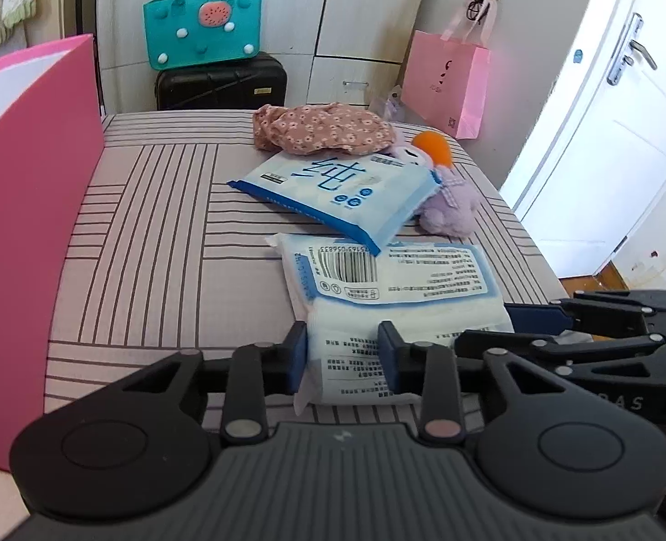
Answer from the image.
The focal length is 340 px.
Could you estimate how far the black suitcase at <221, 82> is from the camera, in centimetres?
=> 72 centimetres.
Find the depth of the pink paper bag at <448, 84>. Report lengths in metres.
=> 0.77 metres.
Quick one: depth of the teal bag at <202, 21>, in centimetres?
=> 60 centimetres.
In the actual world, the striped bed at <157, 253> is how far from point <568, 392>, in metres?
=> 0.21 metres.
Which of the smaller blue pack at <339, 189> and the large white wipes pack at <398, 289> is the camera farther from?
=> The smaller blue pack.
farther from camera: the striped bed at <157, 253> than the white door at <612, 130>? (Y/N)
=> N.
